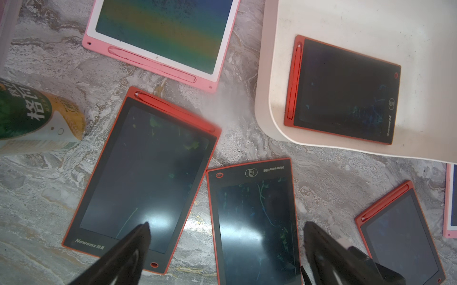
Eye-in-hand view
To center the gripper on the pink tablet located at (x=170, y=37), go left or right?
Left for the pink tablet located at (x=170, y=37).
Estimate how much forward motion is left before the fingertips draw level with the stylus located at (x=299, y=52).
0.237 m along the approach axis.
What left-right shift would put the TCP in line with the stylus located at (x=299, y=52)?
For the stylus located at (x=299, y=52): 0.120 m to the right.
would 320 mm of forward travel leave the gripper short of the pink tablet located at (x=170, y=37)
no
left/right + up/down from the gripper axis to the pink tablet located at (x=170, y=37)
In the end effector's frame, pointing the fingers straight at the pink tablet located at (x=170, y=37) calls for a shift of 0.082 m to the left and 0.108 m up.
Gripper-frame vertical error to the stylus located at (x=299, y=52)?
The up/down offset of the stylus located at (x=299, y=52) from the tool axis, in the tool frame, is 0.089 m up.
